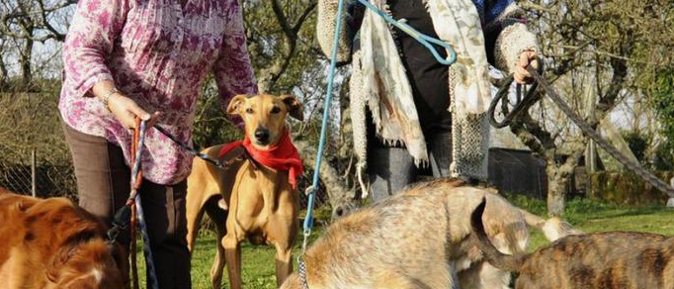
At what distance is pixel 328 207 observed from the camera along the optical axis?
1387 cm

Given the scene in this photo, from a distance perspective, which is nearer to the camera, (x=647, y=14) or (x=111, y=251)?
(x=111, y=251)

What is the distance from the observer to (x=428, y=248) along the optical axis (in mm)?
4095

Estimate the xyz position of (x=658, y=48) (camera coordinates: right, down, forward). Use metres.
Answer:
(4.95, -1.48, 13.09)

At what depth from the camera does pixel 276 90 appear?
42.6 ft

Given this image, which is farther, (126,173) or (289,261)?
(289,261)

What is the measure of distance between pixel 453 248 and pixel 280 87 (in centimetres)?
928

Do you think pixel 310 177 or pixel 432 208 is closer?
pixel 432 208

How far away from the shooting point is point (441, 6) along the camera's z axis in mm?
4105

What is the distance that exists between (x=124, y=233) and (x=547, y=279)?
197cm

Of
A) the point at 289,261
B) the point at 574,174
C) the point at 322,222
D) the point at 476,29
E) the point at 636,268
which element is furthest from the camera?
the point at 574,174

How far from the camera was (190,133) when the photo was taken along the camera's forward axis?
443cm

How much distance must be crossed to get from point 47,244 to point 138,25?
1.12 m

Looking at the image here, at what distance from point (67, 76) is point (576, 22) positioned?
10819 millimetres

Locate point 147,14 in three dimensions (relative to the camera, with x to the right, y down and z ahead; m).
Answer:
(-0.88, -0.61, 3.93)

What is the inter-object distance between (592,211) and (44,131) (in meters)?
12.8

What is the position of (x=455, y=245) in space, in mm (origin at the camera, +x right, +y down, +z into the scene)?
(581, 498, 4180)

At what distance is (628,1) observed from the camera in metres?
12.7

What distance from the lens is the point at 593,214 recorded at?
19309 millimetres

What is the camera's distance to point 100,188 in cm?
408

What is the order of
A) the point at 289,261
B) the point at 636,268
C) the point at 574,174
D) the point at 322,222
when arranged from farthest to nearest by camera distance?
the point at 574,174
the point at 322,222
the point at 289,261
the point at 636,268

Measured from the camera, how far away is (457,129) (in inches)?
165

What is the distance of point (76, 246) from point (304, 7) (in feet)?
30.6
